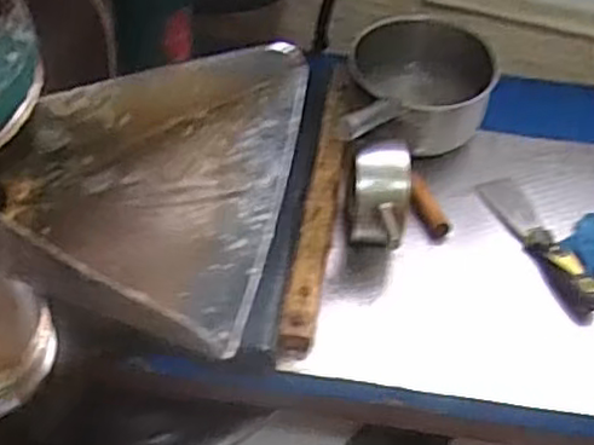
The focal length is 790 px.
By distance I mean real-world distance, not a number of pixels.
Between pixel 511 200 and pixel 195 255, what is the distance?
61.7 cm

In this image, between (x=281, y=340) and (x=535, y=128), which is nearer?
(x=281, y=340)

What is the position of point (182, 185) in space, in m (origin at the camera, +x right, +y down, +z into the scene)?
(-0.052, -0.017, 0.357)

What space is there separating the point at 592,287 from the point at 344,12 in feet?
1.521

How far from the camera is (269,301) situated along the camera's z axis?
2.353 ft

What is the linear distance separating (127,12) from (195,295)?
1.438 feet

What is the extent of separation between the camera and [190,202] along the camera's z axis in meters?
0.346

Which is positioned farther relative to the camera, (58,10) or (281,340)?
(58,10)

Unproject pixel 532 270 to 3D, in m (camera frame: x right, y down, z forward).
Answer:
(0.241, 0.049, 0.807)

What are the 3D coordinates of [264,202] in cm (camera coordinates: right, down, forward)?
(-1.4, -0.8, 33.1)

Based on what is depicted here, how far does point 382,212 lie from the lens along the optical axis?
0.740 metres

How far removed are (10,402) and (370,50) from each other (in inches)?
22.92

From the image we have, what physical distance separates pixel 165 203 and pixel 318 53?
0.669 metres

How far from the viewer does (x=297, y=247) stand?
778mm

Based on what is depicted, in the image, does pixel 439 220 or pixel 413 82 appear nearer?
pixel 439 220

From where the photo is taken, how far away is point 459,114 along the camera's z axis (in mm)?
872

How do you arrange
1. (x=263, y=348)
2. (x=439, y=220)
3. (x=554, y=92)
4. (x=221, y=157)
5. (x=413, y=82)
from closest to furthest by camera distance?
1. (x=221, y=157)
2. (x=263, y=348)
3. (x=439, y=220)
4. (x=413, y=82)
5. (x=554, y=92)

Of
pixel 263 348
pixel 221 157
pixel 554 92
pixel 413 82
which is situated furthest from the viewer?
pixel 554 92

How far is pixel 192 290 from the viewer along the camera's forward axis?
1.005ft

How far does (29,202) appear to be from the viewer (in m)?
0.381

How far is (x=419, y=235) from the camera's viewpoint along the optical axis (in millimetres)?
835

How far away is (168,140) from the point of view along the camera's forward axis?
0.381 m

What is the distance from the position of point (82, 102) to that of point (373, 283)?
511 millimetres
